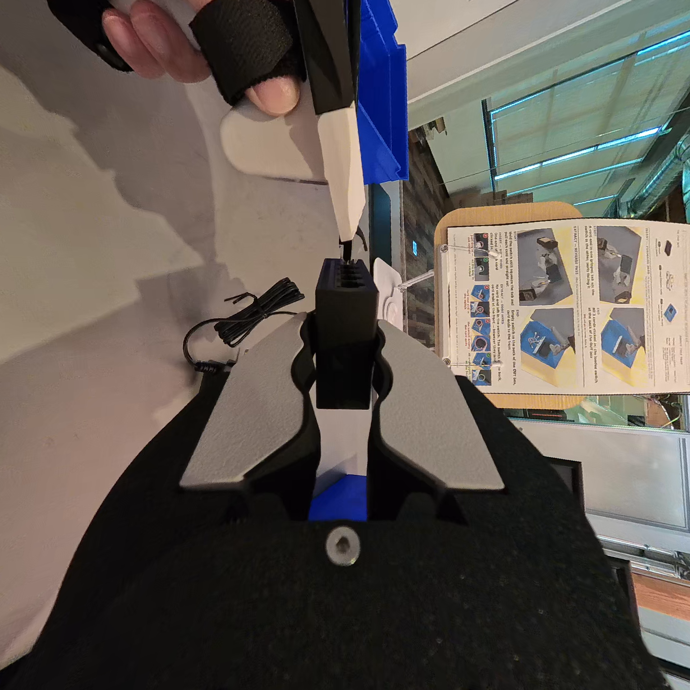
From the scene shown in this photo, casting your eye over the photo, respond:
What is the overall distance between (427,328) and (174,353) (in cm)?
378.0

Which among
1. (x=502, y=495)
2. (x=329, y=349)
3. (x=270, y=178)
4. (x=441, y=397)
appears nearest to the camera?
(x=502, y=495)

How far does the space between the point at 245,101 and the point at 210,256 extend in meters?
0.168

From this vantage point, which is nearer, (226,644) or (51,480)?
(226,644)

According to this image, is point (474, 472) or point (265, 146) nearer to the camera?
point (474, 472)

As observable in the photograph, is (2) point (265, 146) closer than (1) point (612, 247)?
Yes

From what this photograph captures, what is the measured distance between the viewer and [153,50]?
11.9 centimetres

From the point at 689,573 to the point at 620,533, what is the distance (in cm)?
80.1

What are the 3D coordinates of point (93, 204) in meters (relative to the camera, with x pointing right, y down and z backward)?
(-0.165, -0.092, -0.190)

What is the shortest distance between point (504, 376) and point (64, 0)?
0.555 metres

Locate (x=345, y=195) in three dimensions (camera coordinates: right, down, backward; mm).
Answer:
(0, -68, -131)

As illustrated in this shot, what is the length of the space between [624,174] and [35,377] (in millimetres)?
7399

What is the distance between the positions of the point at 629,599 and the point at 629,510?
3.731m

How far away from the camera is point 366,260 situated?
546 mm

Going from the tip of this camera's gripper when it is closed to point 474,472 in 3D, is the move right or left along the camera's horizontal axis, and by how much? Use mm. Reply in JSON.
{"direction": "right", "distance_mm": 29}

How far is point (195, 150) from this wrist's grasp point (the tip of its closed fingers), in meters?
0.235

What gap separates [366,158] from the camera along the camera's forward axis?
0.400 metres

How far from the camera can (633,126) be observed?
390.0 centimetres

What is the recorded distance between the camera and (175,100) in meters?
0.240

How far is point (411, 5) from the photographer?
2401 mm

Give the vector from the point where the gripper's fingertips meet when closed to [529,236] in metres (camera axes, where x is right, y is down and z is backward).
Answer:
(0.305, -0.169, -0.337)

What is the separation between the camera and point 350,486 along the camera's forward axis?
40.8 cm

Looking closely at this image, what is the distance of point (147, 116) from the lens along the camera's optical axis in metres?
0.221

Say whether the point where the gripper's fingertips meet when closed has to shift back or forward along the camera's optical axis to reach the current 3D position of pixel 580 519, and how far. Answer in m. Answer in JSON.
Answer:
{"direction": "back", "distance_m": 0.086}

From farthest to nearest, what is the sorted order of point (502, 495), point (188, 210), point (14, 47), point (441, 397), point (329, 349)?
point (188, 210), point (14, 47), point (329, 349), point (441, 397), point (502, 495)

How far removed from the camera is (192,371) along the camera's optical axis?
24.6cm

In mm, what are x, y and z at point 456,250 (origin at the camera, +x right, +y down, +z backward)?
(190, -161, -493)
